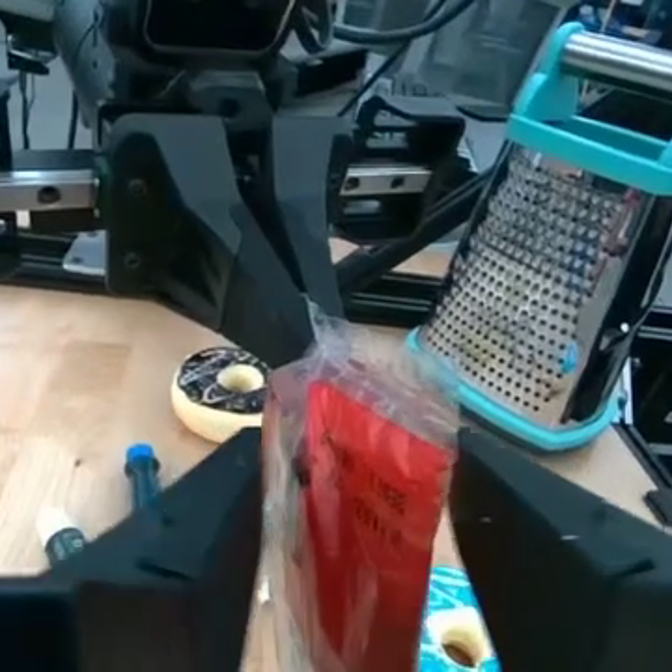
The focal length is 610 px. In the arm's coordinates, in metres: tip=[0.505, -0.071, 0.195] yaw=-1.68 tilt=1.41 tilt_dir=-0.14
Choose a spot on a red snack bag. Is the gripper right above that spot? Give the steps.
Red snack bag: pixel (359, 422)
Going straight down, the gripper lands at: (352, 447)
Gap right in the image ≈ -0.003 m
Gap up in the image ≈ -0.013 m, after correcting for the viewing angle (in raw pixels, the point is above the landing spot)
Image right, in the arm's axes = (cos(yaw), sin(yaw)) = (cos(-1.68), sin(-1.68)) = (-0.109, -0.994)
Image up, in the arm's axes = (-sin(yaw), cos(yaw)) = (0.994, -0.109)
Move = gap right × image right + gap up × image up = -0.003 × (-0.109, -0.994) + (-0.013) × (0.994, -0.109) = (-0.013, 0.004) m
New position = tip + move = (0.505, -0.071) + (-0.013, 0.004) = (0.492, -0.067) m
Length of the move = √((-0.013)² + 0.004²) = 0.014 m
Lined up (within 0.02 m)? 0.014 < 0.02, so yes
